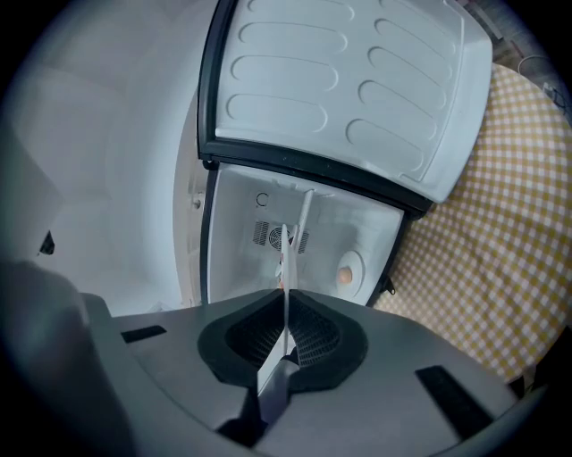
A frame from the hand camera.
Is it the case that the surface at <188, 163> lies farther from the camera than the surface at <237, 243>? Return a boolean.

True

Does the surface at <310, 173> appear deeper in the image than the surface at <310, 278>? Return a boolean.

False

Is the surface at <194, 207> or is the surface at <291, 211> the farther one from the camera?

The surface at <194, 207>.

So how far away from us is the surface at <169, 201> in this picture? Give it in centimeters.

107.5 cm.

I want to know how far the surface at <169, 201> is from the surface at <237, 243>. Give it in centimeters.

121.8 cm.

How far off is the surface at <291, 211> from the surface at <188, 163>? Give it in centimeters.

135.3 cm.

